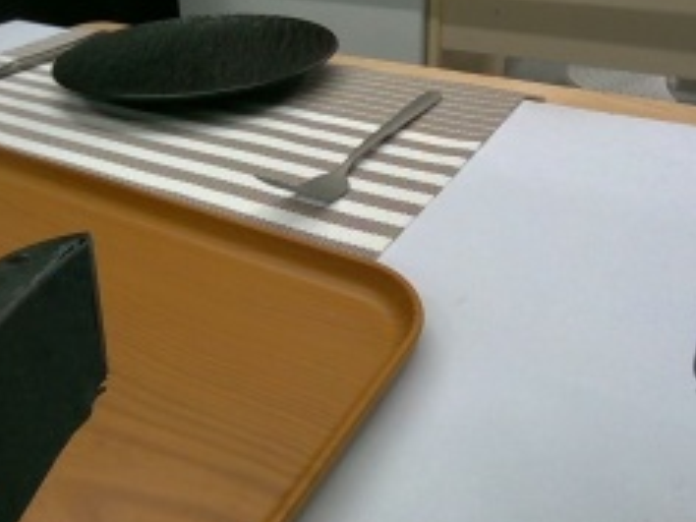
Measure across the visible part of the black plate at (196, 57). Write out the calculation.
Real size ≈ 20.5 cm
Edges: (53, 68), (338, 45)
Size in pixels = sqrt((338 - 53)^2 + (68 - 45)^2) = 286 px
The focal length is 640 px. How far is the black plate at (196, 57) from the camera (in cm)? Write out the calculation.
Distance from the camera = focal length * real size / size in pixels = 640 * 20.5 / 286 = 45.9 cm
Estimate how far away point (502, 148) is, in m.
0.36
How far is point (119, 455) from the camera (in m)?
0.19
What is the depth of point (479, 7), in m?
1.46
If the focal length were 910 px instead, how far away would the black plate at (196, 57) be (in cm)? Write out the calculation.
Distance from the camera = focal length * real size / size in pixels = 910 * 20.5 / 286 = 65.2 cm
